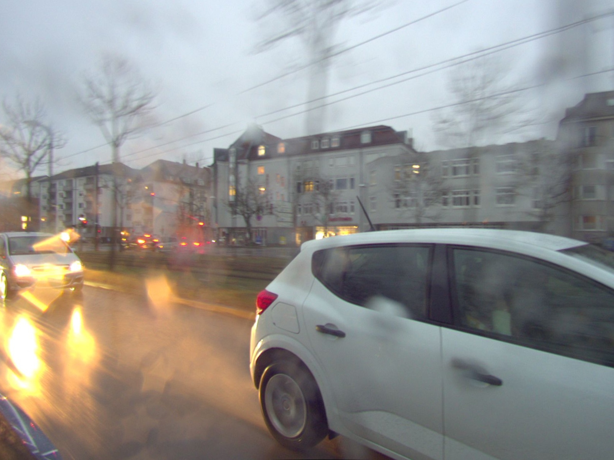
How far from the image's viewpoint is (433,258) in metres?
2.00

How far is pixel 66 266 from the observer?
1073 cm

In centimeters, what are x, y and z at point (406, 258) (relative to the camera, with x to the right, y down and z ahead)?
(59, 16, 222)

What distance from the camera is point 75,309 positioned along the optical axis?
10661 millimetres

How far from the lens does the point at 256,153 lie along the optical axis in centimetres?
6321

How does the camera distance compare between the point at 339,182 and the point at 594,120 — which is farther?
the point at 339,182

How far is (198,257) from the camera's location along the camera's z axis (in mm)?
26018

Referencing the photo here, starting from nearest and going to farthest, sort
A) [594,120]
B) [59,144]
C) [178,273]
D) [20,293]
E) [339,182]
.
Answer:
1. [594,120]
2. [20,293]
3. [178,273]
4. [59,144]
5. [339,182]

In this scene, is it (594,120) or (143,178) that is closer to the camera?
(594,120)

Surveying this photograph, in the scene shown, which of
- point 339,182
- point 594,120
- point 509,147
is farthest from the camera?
point 339,182

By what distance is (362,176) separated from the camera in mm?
53153

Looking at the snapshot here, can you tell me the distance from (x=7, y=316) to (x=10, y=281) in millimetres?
845

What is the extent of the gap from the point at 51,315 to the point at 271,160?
5230cm

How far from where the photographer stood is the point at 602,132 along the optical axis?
118ft

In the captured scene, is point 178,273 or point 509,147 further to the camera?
point 509,147

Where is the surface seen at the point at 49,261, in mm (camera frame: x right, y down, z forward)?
(-6942, 823, 10660)

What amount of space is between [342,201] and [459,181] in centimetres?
1784

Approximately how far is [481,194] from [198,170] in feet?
95.6

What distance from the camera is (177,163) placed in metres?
27.5

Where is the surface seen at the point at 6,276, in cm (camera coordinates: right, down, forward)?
(-759, 113, 1003)

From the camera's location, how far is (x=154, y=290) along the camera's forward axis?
9.43 metres

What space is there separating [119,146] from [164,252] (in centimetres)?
2051

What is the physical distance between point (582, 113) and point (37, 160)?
2525 centimetres
